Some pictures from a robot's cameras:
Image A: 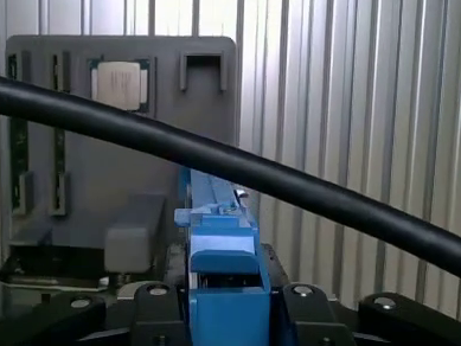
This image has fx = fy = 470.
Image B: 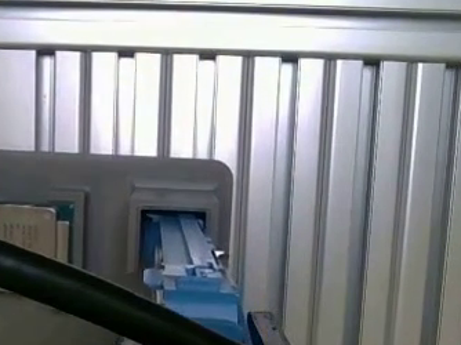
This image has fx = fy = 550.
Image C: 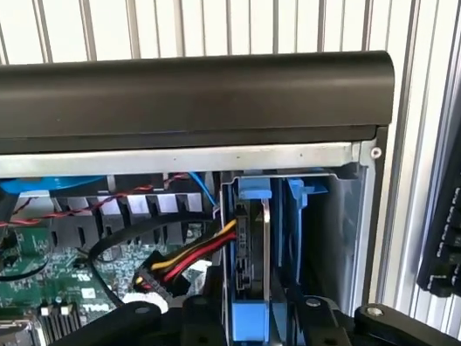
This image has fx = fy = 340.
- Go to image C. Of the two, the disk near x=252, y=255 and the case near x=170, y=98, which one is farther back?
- The more distant is the disk.
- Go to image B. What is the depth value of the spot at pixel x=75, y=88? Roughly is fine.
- Roughly 265mm.
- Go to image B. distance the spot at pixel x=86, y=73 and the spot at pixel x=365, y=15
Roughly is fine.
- About 140mm.
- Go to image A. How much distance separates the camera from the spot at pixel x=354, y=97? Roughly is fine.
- Depth: 434mm.
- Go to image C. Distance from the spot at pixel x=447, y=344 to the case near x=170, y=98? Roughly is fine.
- Best guess: 125mm.
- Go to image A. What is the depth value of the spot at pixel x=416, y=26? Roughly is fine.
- It's 430mm away.
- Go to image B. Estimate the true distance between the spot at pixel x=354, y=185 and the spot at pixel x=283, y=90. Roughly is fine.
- It comes to 60mm.
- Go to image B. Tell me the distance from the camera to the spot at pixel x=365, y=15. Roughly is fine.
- Around 279mm.
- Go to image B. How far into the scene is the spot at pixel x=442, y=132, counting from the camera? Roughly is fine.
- Roughly 288mm.
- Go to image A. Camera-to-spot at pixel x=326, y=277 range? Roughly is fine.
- I'd estimate 462mm.
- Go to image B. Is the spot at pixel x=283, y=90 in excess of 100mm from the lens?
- yes
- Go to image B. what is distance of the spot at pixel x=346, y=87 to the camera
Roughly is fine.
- 280mm, roughly.
